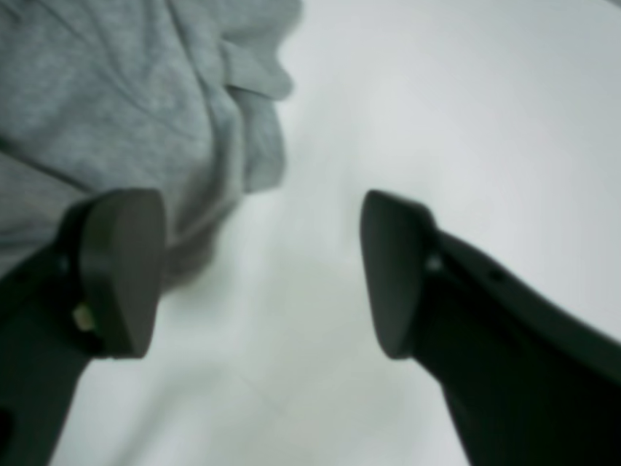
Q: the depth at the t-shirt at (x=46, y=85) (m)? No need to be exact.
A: 0.23
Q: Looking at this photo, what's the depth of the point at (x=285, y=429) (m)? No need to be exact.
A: 0.21
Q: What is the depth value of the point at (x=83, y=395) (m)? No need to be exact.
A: 0.19
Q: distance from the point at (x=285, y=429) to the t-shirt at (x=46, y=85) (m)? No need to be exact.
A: 0.25
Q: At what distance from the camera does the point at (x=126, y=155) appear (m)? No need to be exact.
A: 0.23
